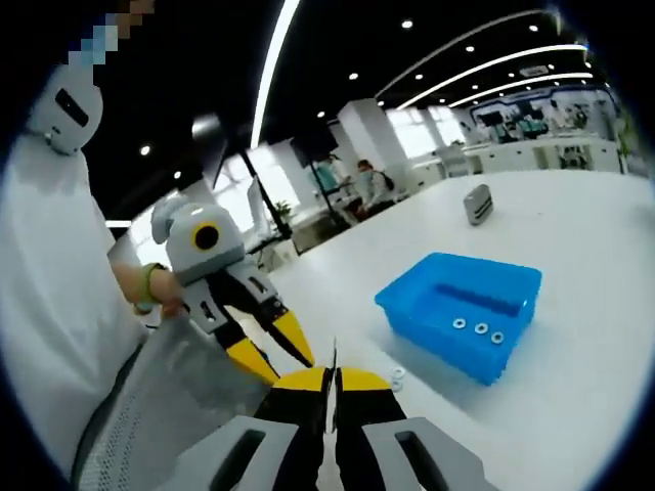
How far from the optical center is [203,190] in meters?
3.667

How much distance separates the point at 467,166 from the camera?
2168 mm

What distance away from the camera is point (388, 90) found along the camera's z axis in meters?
3.456

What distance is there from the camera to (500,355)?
0.353 feet

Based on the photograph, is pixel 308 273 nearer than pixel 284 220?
Yes

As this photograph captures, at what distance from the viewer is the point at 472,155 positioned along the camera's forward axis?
2090 millimetres

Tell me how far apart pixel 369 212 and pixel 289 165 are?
2.745 m

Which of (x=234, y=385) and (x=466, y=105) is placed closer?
(x=234, y=385)

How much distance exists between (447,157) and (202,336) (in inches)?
124.68

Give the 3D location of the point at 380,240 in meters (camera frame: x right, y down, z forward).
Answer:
(0.140, -0.061, 0.593)

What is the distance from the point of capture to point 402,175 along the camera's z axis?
238.1cm

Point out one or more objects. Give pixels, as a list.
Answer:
- tweezers [324,392]

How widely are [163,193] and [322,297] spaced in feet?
15.991

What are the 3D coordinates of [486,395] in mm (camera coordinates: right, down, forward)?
(134, 114, 122)

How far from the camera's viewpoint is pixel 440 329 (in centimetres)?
16.4

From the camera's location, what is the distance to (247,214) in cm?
404.8

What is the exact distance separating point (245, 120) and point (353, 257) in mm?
3720

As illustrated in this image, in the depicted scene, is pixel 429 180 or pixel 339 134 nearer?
pixel 429 180
